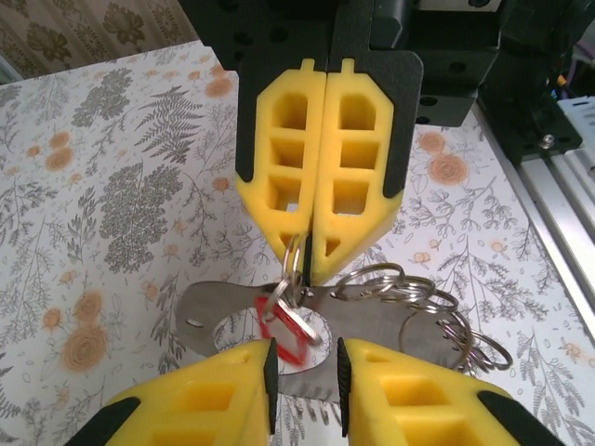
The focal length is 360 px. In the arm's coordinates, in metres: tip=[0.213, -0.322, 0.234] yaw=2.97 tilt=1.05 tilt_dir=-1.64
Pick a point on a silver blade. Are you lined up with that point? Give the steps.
Silver blade: at (358, 324)
Where the gripper would land if lowered vertically: (360, 424)
Error right in the picture ≈ 0.013 m
Error up in the picture ≈ 0.017 m
Picture right, in the arm's axes = (cos(yaw), sin(yaw)) = (cos(2.97), sin(2.97)) = (-0.985, 0.171)
Picture up, in the arm's axes = (-sin(yaw), cos(yaw)) = (-0.171, -0.985)
Move = error right · picture right + error up · picture up = 0.013 · (-0.985, 0.171) + 0.017 · (-0.171, -0.985) = (-0.016, -0.015) m
Goal = tip + move = (0.213, -0.322) + (-0.016, -0.015) = (0.197, -0.337) m
Distance to move = √((-0.016)² + (-0.015)²) = 0.022 m
Lined up (within 0.02 m)? 0.022 ≥ 0.02, so no
